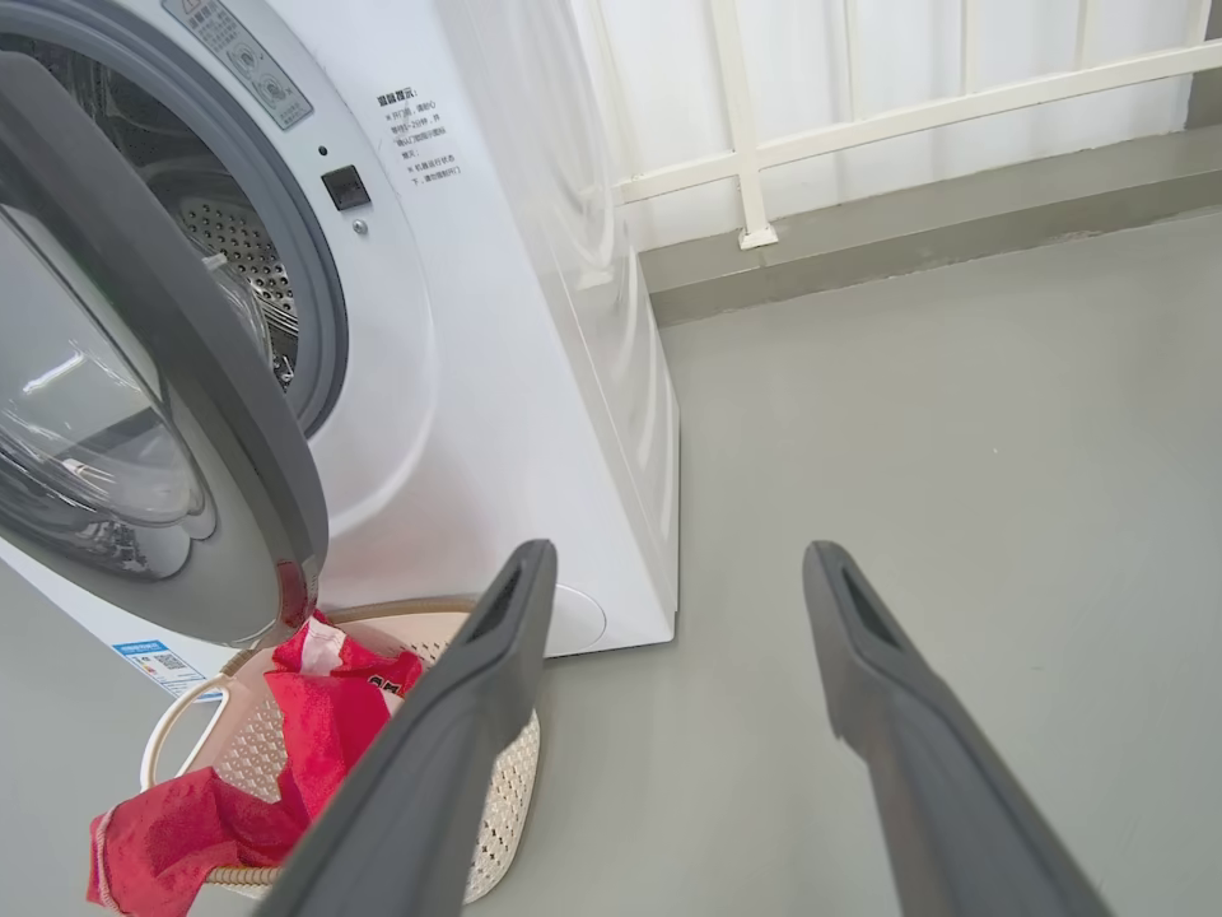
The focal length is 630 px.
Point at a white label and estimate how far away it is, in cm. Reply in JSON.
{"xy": [322, 647], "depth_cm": 58.9}
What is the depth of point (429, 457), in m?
0.487
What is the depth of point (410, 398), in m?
0.472
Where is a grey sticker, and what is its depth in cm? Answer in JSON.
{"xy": [238, 57], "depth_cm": 33.8}
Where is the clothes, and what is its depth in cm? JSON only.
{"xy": [316, 740], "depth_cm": 51.9}
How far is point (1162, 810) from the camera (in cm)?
43.6
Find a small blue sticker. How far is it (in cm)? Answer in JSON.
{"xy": [152, 659], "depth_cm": 68.6}
